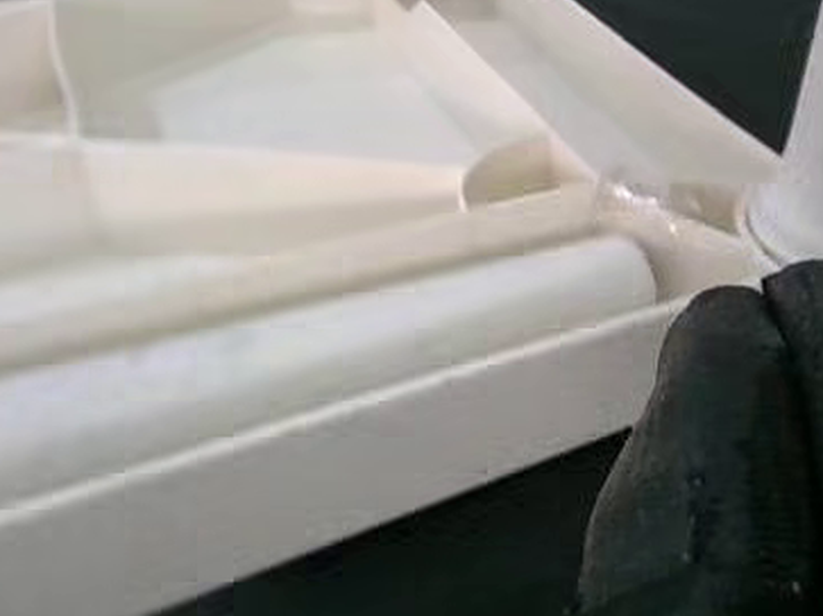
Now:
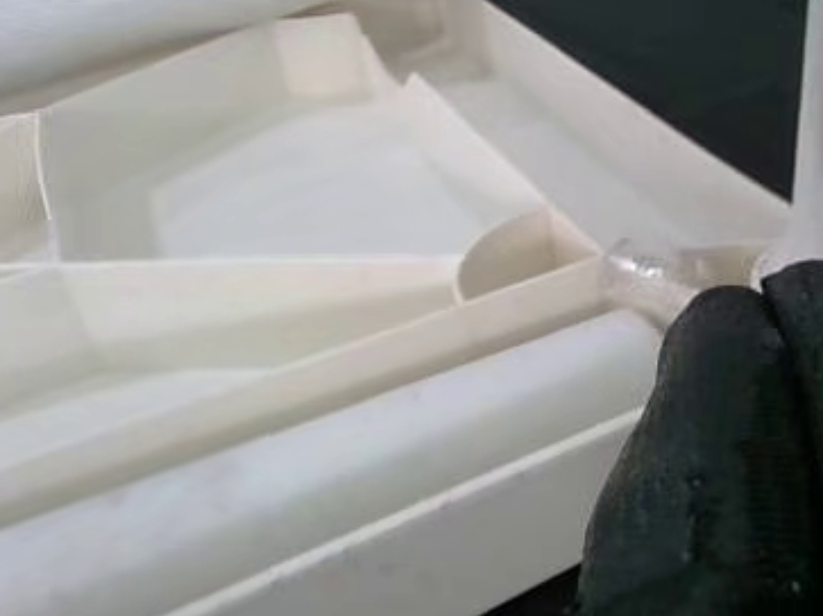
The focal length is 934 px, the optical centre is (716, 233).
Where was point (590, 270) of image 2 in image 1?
[586, 194]
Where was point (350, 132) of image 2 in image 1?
[350, 53]
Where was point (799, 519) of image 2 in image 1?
on the gripper
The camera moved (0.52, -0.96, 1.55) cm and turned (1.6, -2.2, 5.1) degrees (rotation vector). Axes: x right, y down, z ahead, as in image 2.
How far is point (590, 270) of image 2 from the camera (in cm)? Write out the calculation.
Match in image 1: (586, 194)
Lens distortion: small
With the camera's turn undone = (586, 194) rotated by (-1.6, 2.2, -5.1) degrees = (621, 230)
Disparity in y = 230 - 270 = -40 px
Pixels from centre = 230 - 233 = -3 px
Depth = (focal length * move down - pixels from centre * move ahead) / disparity = (934 * (-0.96) - (-3) * 1.55) / (-40) = (-896.64 - (-4.65)) / (-40) = -891.99 / (-40) = 22.3 cm
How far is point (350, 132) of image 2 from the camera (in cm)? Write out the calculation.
Match in image 1: (350, 53)
Lens distortion: small
With the camera's turn undone = (350, 53) rotated by (-1.6, 2.2, -5.1) degrees = (379, 113)
Disparity in x = 379 - 350 = 29 px
Pixels from centre = 379 - 716 = -337 px
Depth = (focal length * move right - pixels from centre * move ahead) / disparity = (934 * 0.52 - (-337) * 1.55) / 29 = (485.68 - (-522.35)) / 29 = 1008.03 / 29 = 34.8 cm
